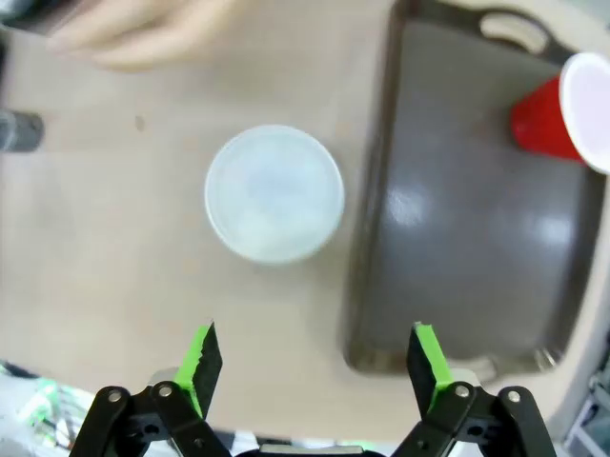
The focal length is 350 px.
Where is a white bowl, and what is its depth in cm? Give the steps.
Location: (274, 185)
Edge pixels: (274, 126), (274, 263)
Size in the image = 263 - 126 = 137 px
Actual size ~ 12.3 cm
Depth = focal length * actual size / size in the image = 350 * 12.3 / 137 = 31.4 cm
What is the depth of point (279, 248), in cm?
32.6
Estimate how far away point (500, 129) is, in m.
0.303
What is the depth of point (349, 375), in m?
0.357
